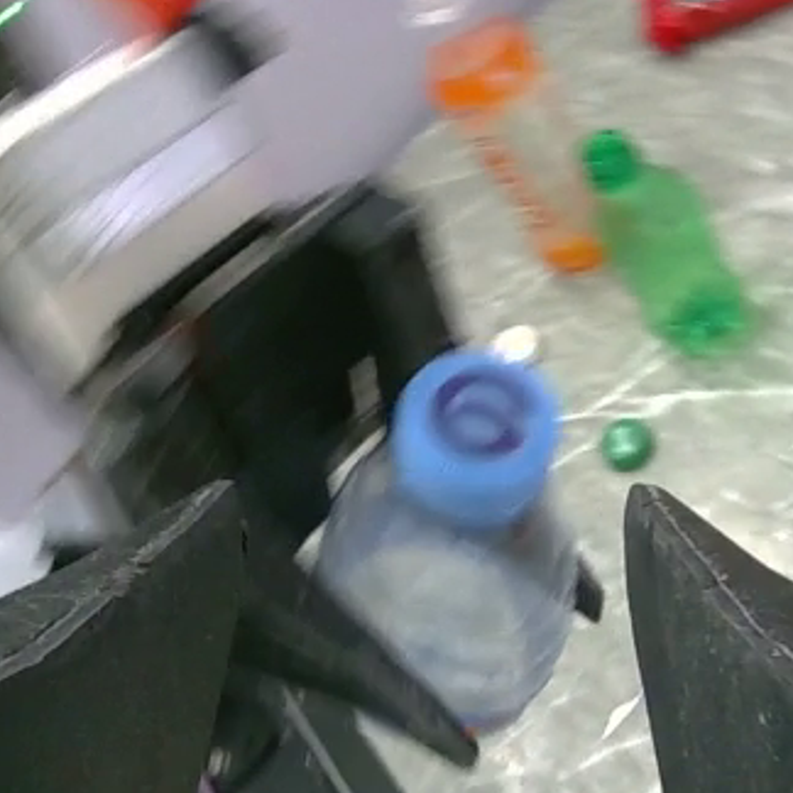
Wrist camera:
Placing a thin print of this photo face down on a lightbox and looking down through the paper, which side would the green cap at (610, 160) appear on: left or right?
Answer: Left
When the gripper slides sideways to push the green bottle at (654, 228), which side of the gripper leads, left or right, from the camera's view?
Answer: Right
If a loop walks image rows from top to bottom, which of the blue cap at (476, 431) or the green cap at (610, 160) does it hit first?
Answer: The green cap
If the camera focused exactly on the blue cap at (476, 431), would the green cap at (610, 160) be blurred because it lies in front of the focus or behind the focus?
Answer: Behind the focus
Suppose the blue cap at (476, 431) and the green bottle at (654, 228) swapped positions. From the camera's view, which side of the green bottle at (654, 228) would the blue cap at (476, 431) sit on, left or right?
Answer: Right
After applying np.flipud to the image, which would appear lower, the blue cap at (476, 431) or the green bottle at (654, 228)?
Answer: The green bottle
